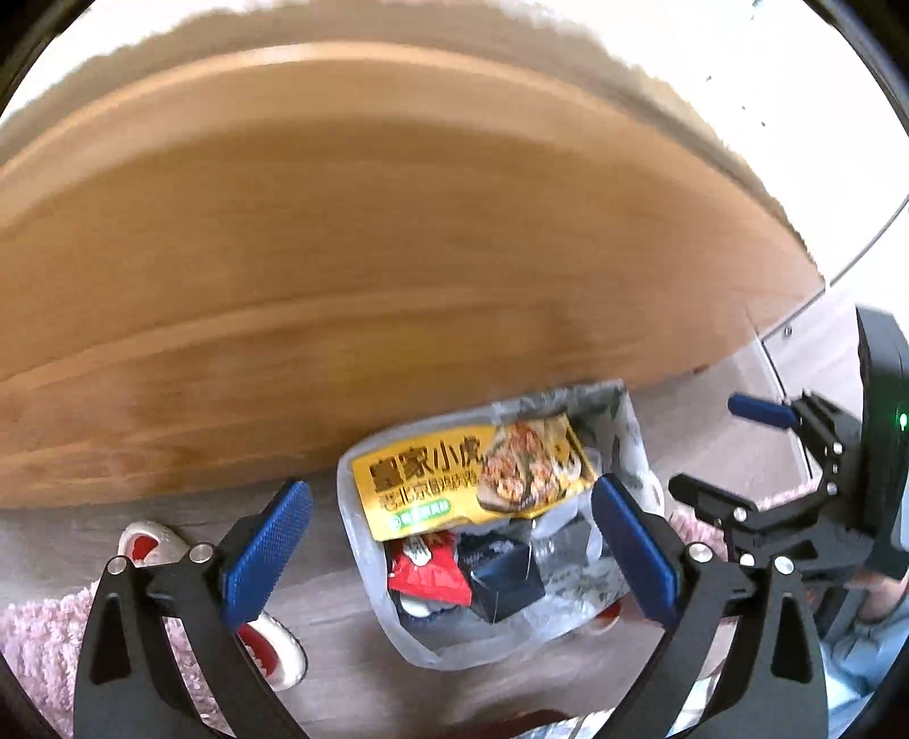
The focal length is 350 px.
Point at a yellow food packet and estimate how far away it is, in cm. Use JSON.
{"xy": [446, 478], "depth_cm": 23.6}
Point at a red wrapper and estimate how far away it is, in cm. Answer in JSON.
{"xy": [424, 568], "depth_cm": 23.6}
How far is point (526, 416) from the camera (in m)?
0.289
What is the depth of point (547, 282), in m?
0.146
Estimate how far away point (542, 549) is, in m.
0.288
